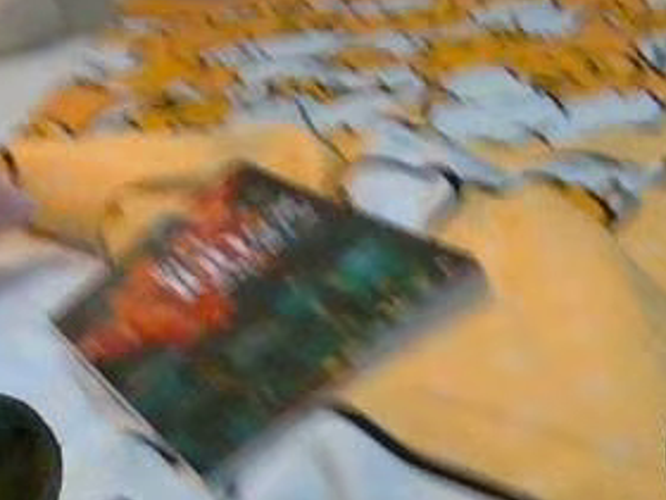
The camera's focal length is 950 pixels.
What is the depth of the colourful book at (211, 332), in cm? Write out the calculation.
Actual size ≈ 14.2 cm
Edge pixels: (121, 397), (370, 218)
Size in the image = sqrt((370 - 121)^2 + (397 - 218)^2) = 307 px
Distance from the camera = focal length * actual size / size in the image = 950 * 14.2 / 307 = 43.9 cm
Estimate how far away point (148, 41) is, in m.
1.23
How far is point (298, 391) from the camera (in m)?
0.37
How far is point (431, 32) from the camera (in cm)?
111.8
